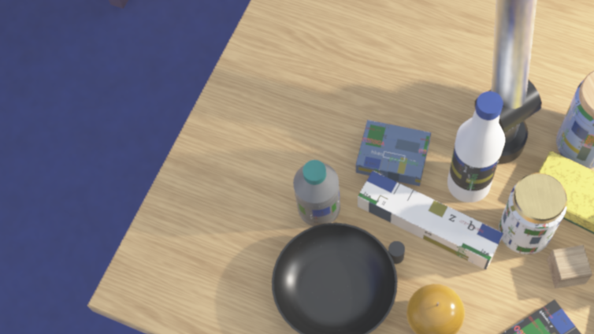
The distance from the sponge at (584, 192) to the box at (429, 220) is 213 mm.
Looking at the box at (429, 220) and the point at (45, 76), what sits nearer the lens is the box at (429, 220).
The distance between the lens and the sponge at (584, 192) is 1168 mm.
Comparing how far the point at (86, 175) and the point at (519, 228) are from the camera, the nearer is the point at (519, 228).
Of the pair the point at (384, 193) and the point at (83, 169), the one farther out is the point at (83, 169).
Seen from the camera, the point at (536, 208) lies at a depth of 1067 mm.
